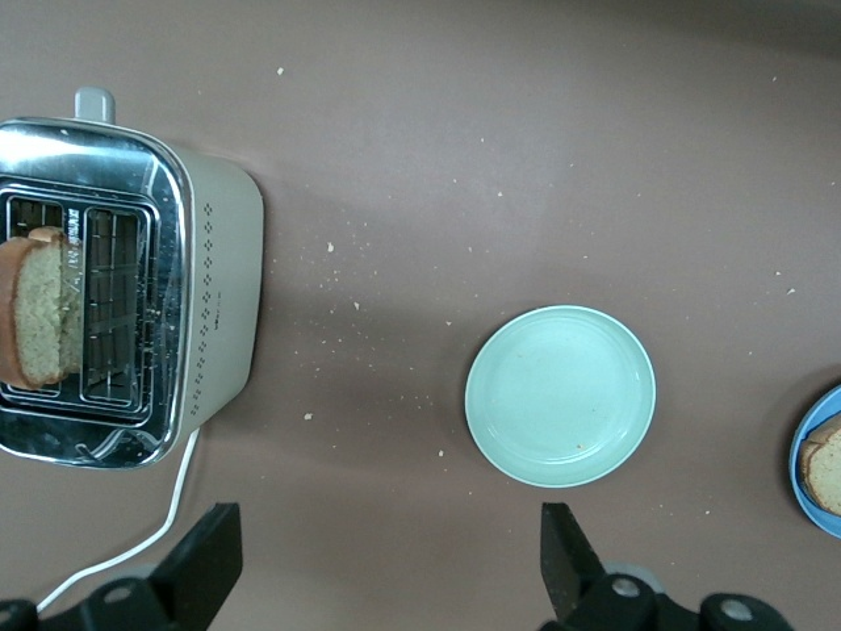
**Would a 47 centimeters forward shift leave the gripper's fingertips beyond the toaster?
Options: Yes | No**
Yes

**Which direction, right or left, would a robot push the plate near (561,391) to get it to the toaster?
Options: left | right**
left

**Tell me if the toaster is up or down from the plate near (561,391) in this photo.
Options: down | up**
up

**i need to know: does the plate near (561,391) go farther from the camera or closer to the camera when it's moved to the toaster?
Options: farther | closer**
closer

